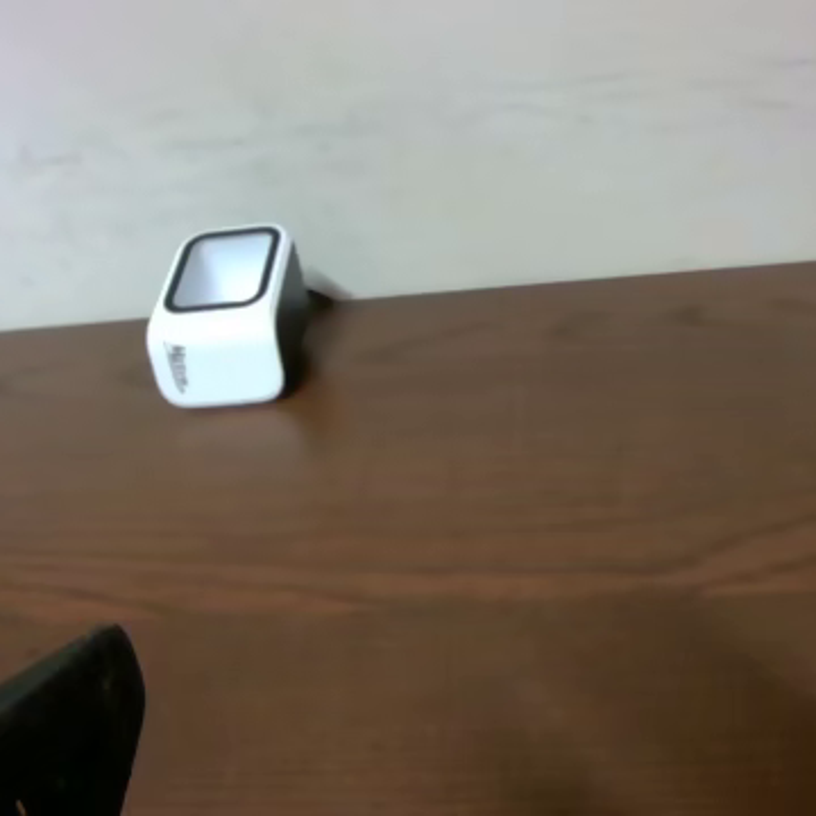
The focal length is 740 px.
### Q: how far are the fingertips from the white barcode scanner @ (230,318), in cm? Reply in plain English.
Straight-line range from the fingertips to the white barcode scanner @ (230,318): 41.8 cm.

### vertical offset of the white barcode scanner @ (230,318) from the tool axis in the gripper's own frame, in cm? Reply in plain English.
For the arm to point straight at the white barcode scanner @ (230,318), its up/down shift in the gripper frame is 7.3 cm down.

